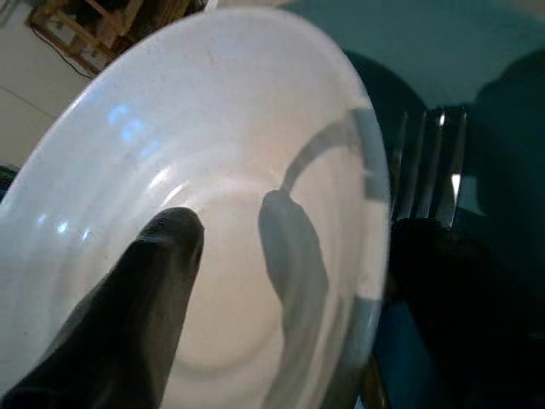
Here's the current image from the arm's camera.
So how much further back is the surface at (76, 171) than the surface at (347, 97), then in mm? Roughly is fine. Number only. 86
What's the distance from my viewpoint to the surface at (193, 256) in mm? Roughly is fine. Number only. 92
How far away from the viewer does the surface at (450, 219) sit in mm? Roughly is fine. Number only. 103
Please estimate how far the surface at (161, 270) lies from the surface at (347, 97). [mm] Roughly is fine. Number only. 58
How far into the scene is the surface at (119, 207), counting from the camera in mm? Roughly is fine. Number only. 178
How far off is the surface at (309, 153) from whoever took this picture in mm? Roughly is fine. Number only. 117
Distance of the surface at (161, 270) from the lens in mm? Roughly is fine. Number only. 72
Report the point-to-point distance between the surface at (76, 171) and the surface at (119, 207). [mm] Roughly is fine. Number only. 26
